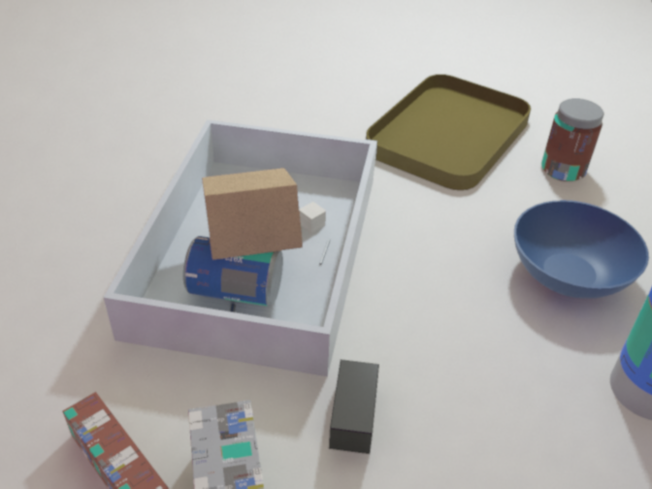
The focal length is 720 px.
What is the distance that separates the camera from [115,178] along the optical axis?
109.7 centimetres

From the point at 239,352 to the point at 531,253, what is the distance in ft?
1.385

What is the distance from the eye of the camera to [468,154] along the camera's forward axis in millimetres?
1163

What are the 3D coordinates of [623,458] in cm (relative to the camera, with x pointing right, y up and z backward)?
(31.5, -22.7, -76.0)

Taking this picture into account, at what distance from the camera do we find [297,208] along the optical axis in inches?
33.76

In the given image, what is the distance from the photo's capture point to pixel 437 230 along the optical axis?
1026 mm

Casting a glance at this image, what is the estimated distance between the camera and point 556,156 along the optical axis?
1.097 meters

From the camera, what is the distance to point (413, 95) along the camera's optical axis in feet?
4.165

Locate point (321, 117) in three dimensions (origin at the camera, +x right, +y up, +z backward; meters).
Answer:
(-0.008, 0.219, -1.239)

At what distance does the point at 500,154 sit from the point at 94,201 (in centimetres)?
63.3

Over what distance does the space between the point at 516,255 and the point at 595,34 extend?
753 mm

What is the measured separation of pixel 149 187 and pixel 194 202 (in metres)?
0.081

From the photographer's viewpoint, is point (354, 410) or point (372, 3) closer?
point (354, 410)

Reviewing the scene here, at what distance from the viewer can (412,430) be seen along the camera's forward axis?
0.779 meters

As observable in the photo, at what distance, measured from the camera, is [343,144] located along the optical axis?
1061 millimetres

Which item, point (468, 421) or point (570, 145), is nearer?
point (468, 421)

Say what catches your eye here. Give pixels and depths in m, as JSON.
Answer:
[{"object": "box", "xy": [252, 212], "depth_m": 0.849}, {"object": "cube", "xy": [312, 217], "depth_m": 0.993}, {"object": "jar", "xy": [572, 139], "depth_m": 1.064}, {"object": "bowl", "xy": [579, 248], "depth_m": 0.994}]

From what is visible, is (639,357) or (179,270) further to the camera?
(179,270)
